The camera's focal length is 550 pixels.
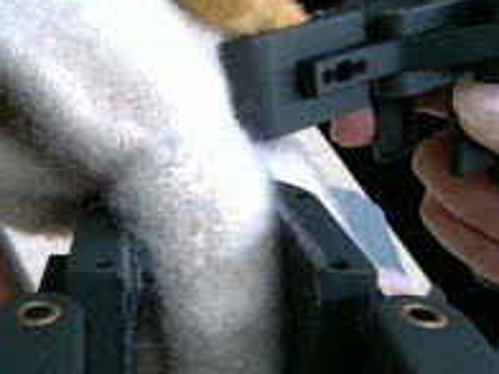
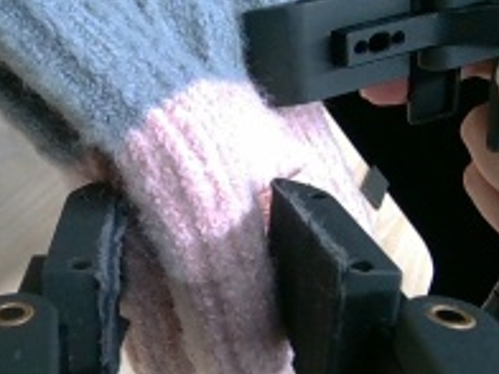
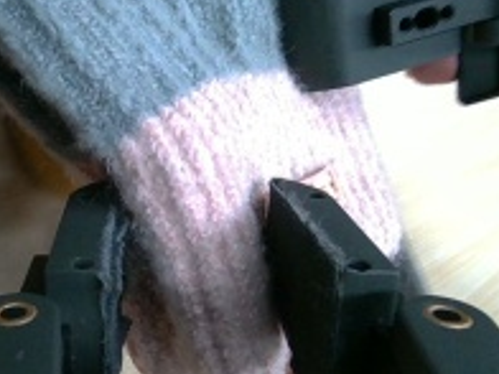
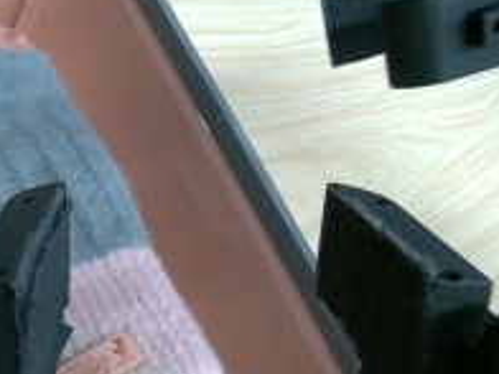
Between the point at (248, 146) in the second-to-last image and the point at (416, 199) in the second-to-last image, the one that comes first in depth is the point at (248, 146) in the second-to-last image.
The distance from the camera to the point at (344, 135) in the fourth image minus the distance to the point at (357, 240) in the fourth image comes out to thirteen inches.
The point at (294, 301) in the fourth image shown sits eight inches from the camera.
